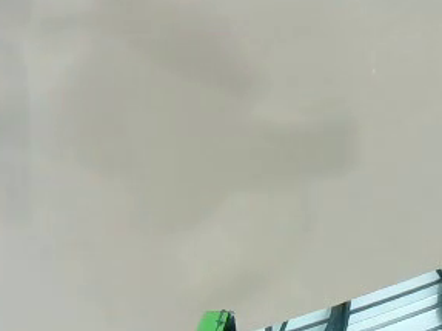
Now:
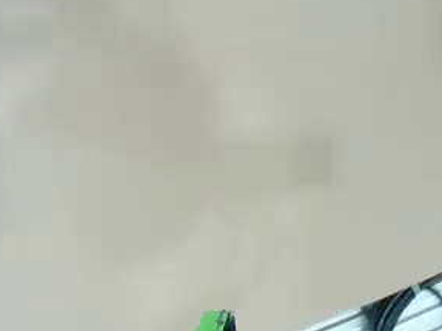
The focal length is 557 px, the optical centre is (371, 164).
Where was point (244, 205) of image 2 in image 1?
[370, 154]
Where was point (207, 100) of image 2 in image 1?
[345, 51]
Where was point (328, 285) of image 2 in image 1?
[437, 237]
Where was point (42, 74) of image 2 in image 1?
[186, 16]
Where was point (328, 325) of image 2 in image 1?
[406, 291]
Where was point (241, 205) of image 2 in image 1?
[367, 153]
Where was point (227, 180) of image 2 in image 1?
[356, 129]
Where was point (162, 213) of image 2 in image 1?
[291, 157]
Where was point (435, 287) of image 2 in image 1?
out of view
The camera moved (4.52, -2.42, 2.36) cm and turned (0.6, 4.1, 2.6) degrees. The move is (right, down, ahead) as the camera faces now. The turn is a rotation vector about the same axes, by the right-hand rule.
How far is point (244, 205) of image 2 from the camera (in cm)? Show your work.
Match in image 1: (370, 154)
Lens distortion: small
With the camera's turn undone = (370, 154) rotated by (-0.6, -4.1, -2.6) degrees = (330, 161)
Disparity in x = 330 − 244 = 86 px
Pixels from centre = 330 − 371 = -41 px
Depth = (focal length × move right − pixels from centre × move ahead) / disparity = (557 × 4.52 − (-41) × 2.36) / 86 = (2517.64 − (-96.76)) / 86 = 2614.4 / 86 = 30.4 cm
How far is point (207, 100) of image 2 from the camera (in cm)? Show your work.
Match in image 1: (345, 51)
Lens distortion: too large to triangulate
Depth by eye ≈ 27.1 cm
